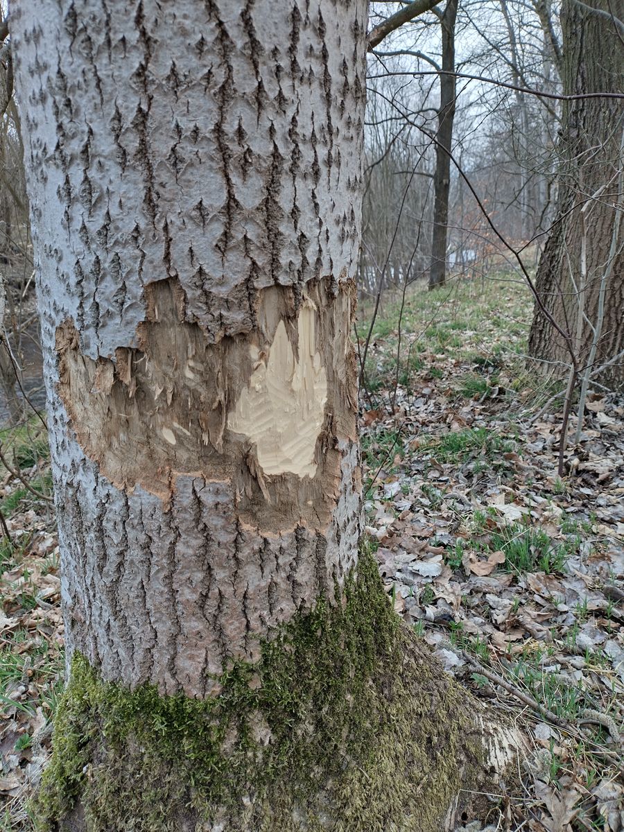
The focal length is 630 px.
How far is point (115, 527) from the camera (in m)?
0.67
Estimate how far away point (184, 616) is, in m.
0.68
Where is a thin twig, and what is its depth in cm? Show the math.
Position in the image: (514, 690)
Opposite edges: (461, 652), (566, 726)
Apparent size = sqrt((566 - 461)^2 + (726 - 652)^2) = 128 px
Real size: about 19.0 cm
Distance = focal length * real size / apparent size = 630 * 19.0 / 128 = 93.5 cm
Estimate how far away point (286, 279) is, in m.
0.65
